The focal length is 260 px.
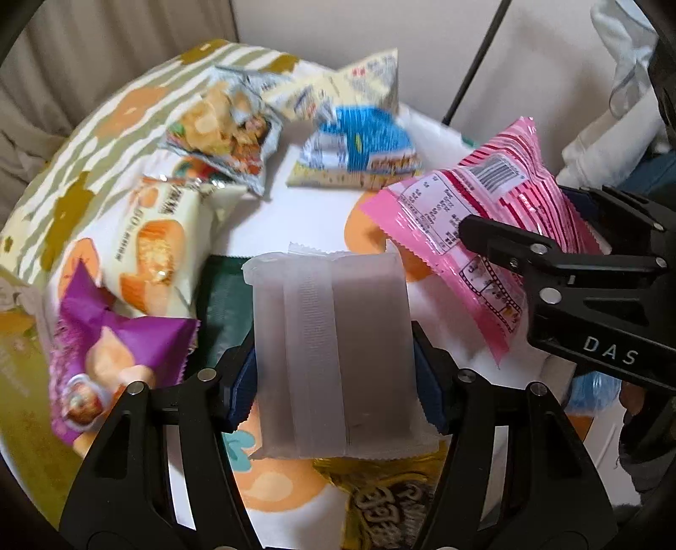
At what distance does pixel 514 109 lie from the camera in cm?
45.8

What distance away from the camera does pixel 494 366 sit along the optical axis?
14.7 centimetres

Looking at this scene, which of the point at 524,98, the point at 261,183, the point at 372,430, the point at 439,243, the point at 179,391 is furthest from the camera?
the point at 524,98

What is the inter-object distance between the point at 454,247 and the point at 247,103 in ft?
0.599

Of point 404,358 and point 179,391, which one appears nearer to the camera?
point 179,391

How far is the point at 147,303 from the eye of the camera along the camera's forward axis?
124 mm

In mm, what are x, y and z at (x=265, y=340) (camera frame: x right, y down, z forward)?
(-28, 31, 95)

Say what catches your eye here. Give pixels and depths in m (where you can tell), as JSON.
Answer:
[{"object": "dark green packet", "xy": [224, 305], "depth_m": 0.158}, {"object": "gold packet", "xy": [380, 504]}, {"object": "blue-and-yellow bag", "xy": [358, 144], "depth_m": 0.152}, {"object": "purple bag", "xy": [110, 343]}, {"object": "frosted white packet", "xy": [334, 351], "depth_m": 0.093}, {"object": "cream cake bag", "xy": [152, 237], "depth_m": 0.132}]

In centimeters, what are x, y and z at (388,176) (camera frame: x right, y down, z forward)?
(3.6, -6.0, 17.6)

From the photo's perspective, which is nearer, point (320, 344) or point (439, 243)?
point (320, 344)

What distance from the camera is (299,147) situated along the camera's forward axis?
219 mm

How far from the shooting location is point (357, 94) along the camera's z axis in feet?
0.487

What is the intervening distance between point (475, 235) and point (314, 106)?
126 mm

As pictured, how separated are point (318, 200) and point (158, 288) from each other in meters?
0.132

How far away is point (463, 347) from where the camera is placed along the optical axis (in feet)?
0.512

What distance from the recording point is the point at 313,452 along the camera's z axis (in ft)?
0.263

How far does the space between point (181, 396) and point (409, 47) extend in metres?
0.787

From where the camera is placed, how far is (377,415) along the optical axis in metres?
0.086
